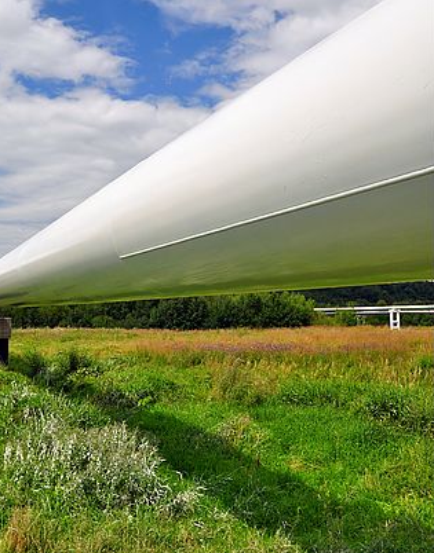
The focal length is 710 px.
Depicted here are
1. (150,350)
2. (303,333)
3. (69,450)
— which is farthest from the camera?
(303,333)

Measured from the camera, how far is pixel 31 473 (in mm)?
4353

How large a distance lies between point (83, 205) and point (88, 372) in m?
7.58

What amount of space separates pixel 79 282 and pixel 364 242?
1654 millimetres

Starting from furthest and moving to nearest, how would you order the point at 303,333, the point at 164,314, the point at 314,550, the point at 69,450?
the point at 164,314
the point at 303,333
the point at 69,450
the point at 314,550

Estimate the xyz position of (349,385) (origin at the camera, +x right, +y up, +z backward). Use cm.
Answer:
(155, -128, -845)

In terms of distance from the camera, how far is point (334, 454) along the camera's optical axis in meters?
5.68

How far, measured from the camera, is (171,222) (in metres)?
1.62

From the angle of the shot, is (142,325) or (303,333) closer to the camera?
(303,333)

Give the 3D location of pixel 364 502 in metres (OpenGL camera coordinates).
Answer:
(0.92, -1.41, -4.54)

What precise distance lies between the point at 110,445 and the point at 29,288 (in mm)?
1358

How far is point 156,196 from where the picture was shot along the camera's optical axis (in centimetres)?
166

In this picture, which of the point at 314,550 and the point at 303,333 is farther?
the point at 303,333

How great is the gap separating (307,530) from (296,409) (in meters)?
3.44

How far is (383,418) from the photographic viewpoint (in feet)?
21.9

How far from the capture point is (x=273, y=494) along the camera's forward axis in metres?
4.58

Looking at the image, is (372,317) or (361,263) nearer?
(361,263)

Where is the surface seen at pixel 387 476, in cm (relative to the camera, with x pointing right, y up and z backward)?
(119, -139, -507)

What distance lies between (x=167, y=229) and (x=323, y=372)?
8.56 m

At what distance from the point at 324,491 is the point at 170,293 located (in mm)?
2893

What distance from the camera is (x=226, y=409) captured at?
741cm

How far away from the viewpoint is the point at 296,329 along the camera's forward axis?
20.8 m

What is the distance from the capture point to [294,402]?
25.7 feet
